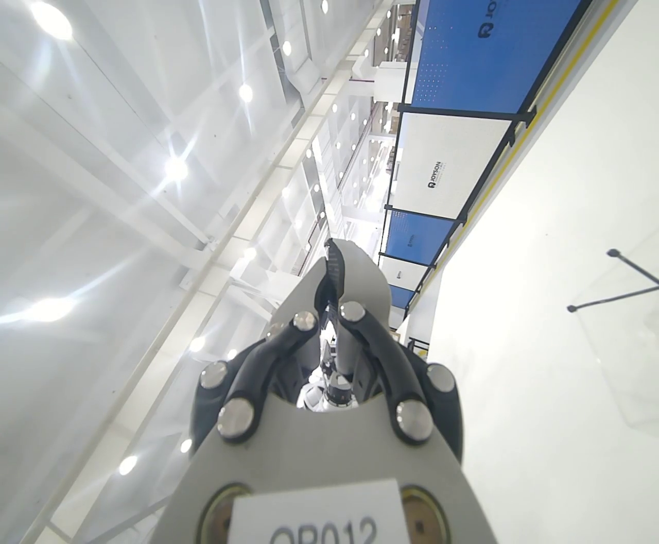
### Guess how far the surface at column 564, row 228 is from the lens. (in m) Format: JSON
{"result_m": 0.28}

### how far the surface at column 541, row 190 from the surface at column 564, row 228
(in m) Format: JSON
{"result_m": 0.11}

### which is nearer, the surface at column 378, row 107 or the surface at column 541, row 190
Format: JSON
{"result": "surface at column 541, row 190"}

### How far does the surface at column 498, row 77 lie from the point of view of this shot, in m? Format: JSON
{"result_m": 1.83}

